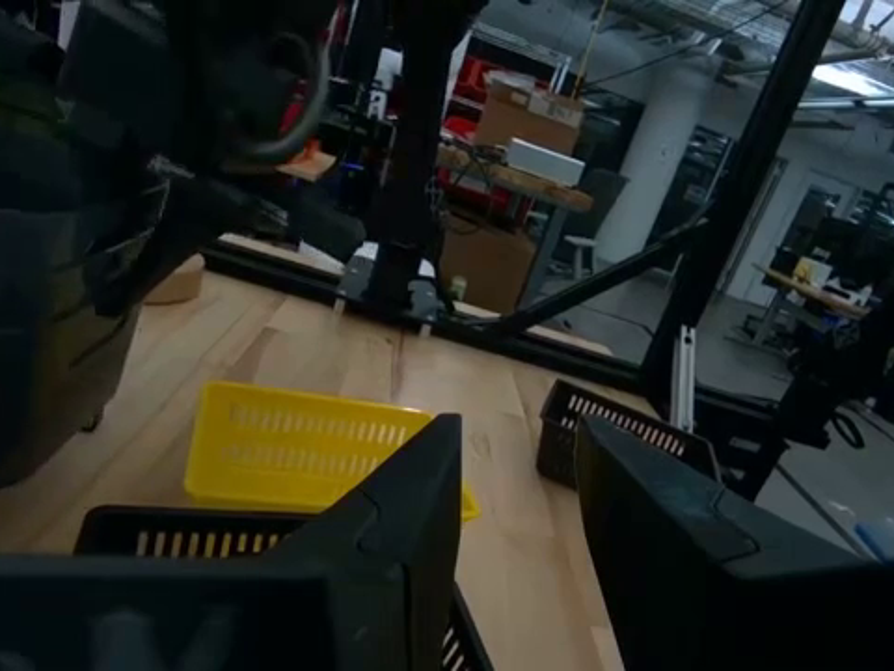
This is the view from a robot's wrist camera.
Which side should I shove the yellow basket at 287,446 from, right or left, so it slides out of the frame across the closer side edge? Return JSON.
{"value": "right"}

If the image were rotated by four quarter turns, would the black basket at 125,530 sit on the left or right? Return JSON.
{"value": "left"}

